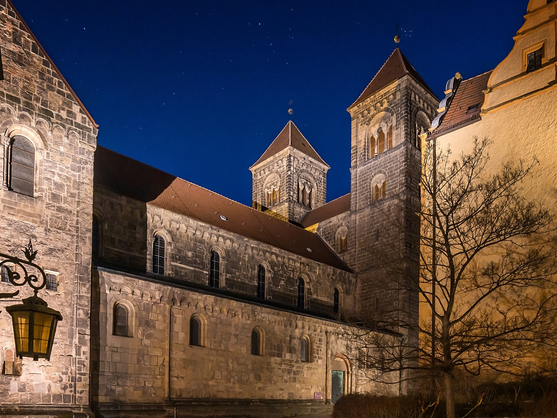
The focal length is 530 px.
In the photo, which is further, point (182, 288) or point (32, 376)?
point (182, 288)

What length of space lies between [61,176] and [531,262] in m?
16.0

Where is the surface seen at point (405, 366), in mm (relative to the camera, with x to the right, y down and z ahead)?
(2843, 3521, 11600)

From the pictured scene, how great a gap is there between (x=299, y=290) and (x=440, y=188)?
23210mm

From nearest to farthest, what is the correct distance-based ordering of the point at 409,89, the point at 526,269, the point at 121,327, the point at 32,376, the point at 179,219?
the point at 526,269, the point at 32,376, the point at 121,327, the point at 179,219, the point at 409,89

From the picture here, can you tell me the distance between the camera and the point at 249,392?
26.6 metres

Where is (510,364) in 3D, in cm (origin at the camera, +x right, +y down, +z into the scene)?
(537, 361, 1193)

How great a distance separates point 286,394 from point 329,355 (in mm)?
4245

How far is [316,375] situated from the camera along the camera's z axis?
1214 inches

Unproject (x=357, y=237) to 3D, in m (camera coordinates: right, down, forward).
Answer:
(6.26, 2.23, 41.10)

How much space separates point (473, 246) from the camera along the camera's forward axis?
1472cm

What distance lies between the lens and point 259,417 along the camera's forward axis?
26.5 meters

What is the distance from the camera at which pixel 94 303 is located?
21.0 m

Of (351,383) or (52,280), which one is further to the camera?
(351,383)

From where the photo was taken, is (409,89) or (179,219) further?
(409,89)

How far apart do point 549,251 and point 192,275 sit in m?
18.4

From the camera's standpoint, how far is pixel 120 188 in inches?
1043

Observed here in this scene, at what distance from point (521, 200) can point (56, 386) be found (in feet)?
53.7

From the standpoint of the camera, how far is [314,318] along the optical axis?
31.2 meters

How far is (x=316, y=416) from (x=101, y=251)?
1409 centimetres

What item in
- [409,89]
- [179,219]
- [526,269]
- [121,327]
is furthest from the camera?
[409,89]

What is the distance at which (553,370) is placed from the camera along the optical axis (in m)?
14.6

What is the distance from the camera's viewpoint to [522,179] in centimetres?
1669
